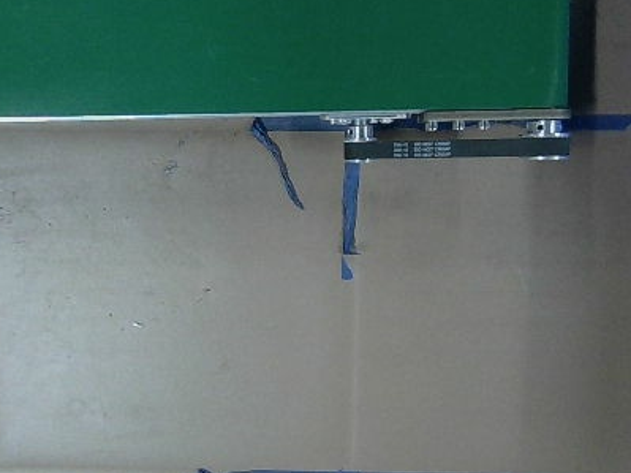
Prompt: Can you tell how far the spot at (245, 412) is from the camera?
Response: 0.496 metres

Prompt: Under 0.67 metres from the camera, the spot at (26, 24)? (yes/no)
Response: yes

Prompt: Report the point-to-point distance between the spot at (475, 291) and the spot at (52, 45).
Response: 0.300 metres

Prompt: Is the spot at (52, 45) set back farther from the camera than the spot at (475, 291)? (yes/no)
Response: no

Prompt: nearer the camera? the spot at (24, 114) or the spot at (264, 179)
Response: the spot at (24, 114)

